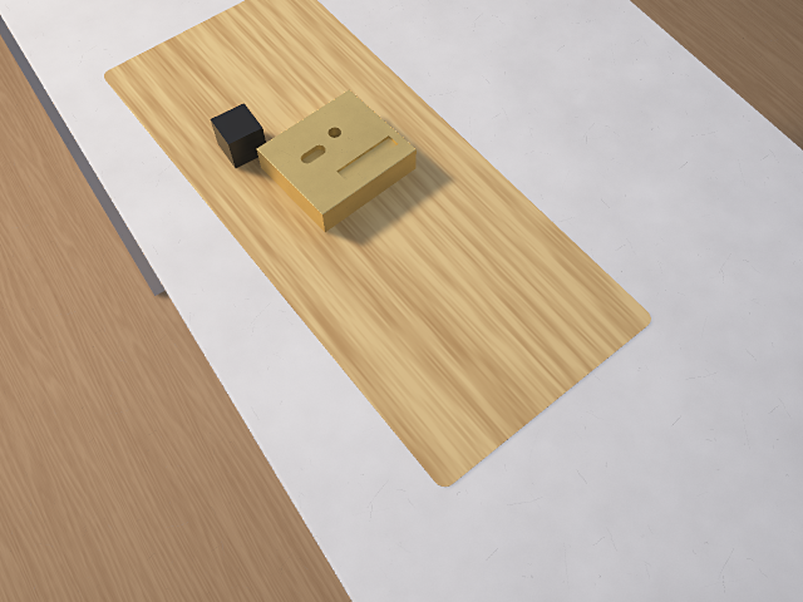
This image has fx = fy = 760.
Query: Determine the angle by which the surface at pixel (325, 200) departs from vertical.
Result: About 90 deg.
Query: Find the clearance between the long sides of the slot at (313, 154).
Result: About 1.1 centimeters.
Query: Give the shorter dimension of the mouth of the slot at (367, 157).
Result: About 1.2 centimeters.
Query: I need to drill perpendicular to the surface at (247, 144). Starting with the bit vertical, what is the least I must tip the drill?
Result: About 90 deg.
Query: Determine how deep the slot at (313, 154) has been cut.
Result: About 0.6 centimeters.
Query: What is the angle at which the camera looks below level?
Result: About 62 deg.
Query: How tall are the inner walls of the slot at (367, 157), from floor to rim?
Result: About 0.3 centimeters.
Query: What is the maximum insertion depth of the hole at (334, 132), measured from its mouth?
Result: About 0.9 centimeters.
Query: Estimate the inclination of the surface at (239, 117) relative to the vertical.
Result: About 90 deg.
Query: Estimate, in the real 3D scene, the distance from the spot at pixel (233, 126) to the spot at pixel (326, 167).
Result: About 8.7 centimeters.
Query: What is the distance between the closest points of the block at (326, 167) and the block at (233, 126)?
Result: About 1.0 centimeters.
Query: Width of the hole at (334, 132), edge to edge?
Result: About 1.1 centimeters.
